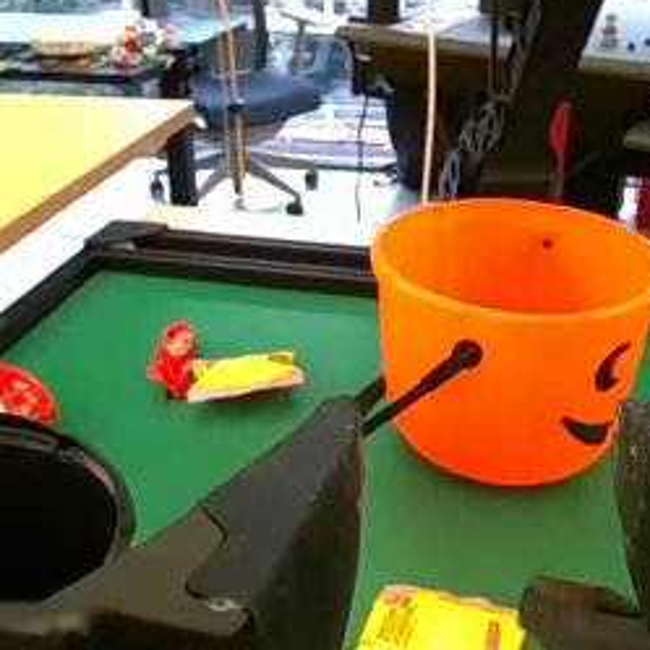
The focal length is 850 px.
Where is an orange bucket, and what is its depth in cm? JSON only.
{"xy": [518, 275], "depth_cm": 60.1}
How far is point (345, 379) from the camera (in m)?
0.626
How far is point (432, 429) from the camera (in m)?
0.501
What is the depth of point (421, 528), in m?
0.486
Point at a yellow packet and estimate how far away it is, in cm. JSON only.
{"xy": [442, 635], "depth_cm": 41.2}
